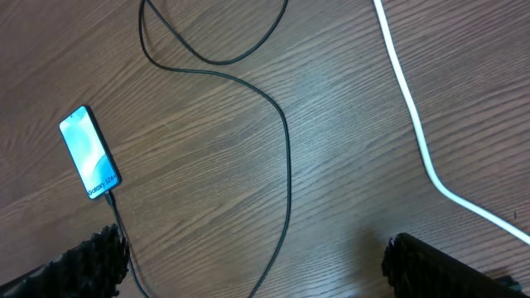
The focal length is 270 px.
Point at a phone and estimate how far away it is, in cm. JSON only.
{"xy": [79, 129], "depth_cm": 47.7}
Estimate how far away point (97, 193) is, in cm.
47.0
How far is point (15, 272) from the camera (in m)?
0.538
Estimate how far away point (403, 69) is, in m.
0.339
